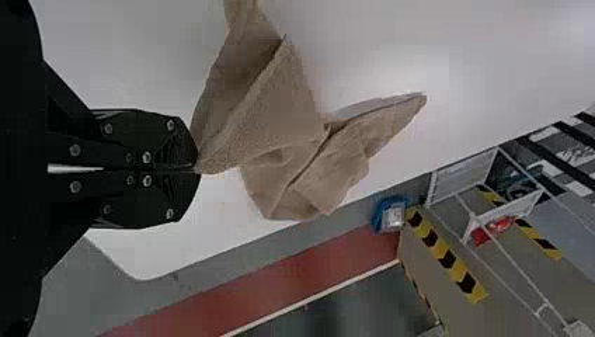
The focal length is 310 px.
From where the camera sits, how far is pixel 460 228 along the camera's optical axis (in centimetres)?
222.8

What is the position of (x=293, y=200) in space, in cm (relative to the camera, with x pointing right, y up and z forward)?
(-1.6, -6.7, 62.1)

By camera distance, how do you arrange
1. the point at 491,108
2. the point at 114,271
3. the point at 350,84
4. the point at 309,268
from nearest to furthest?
the point at 350,84
the point at 491,108
the point at 114,271
the point at 309,268

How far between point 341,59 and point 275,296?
8.371 feet

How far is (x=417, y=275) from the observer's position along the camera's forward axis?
8.637 feet

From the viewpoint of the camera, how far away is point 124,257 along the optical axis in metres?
0.559

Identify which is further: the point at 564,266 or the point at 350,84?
the point at 564,266

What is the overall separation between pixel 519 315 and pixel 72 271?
2532mm

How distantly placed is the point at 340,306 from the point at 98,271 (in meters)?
2.464

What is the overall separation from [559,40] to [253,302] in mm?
2569

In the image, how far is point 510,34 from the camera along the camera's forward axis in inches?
21.85

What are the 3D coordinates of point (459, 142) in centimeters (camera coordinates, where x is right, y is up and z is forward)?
(36.7, 5.8, 70.7)

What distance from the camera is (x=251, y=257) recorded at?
2117mm

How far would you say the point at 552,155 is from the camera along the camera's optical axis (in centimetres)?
194.2

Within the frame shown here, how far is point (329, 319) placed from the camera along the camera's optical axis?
348.2 centimetres

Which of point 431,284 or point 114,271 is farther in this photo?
point 431,284

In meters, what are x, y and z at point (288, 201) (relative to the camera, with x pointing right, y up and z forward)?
(-0.028, -0.069, 0.616)

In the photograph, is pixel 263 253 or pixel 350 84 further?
pixel 263 253

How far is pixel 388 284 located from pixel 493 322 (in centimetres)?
163.0

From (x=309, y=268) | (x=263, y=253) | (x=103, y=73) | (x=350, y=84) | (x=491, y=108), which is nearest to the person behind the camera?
(x=103, y=73)

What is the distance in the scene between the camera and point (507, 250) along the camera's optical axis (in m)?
2.070

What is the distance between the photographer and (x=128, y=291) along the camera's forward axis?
1.874 m

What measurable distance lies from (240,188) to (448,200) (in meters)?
2.282
